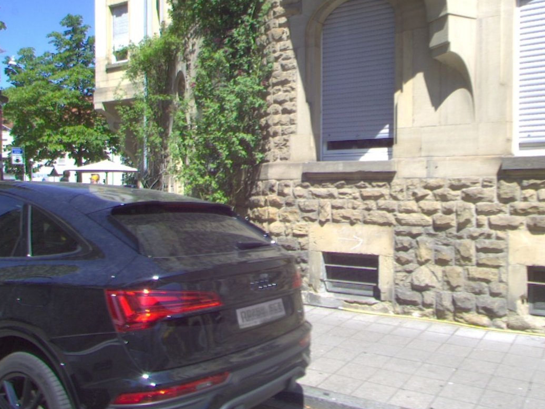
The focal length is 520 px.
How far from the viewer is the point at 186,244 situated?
2.90 m

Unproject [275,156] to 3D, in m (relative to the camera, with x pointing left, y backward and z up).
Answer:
(-0.05, -7.03, 0.62)

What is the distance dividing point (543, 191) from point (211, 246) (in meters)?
3.75

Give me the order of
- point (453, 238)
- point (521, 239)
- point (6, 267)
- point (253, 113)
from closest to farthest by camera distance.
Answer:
point (6, 267) < point (521, 239) < point (453, 238) < point (253, 113)

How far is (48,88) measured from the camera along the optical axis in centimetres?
2561

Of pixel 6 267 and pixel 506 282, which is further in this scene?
pixel 506 282

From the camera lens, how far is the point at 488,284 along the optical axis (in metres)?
5.40

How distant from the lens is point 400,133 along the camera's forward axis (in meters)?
6.00

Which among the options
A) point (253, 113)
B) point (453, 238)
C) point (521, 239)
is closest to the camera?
point (521, 239)

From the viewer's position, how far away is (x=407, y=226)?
19.5ft

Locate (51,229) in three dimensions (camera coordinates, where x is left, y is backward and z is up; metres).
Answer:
(1.17, -2.84, -0.13)

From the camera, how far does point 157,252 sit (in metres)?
2.76

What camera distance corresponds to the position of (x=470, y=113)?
5527 millimetres

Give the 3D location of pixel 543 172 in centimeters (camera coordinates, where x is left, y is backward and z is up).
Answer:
(-276, -504, 31)

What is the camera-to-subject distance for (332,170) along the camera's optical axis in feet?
20.9

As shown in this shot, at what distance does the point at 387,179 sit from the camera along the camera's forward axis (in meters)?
6.05

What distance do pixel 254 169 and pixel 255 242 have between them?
4166 mm

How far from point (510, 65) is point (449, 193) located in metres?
1.46

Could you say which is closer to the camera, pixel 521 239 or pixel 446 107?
pixel 521 239

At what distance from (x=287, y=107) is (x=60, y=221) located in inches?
171

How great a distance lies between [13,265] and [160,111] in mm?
11707

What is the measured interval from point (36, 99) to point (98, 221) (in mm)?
24519
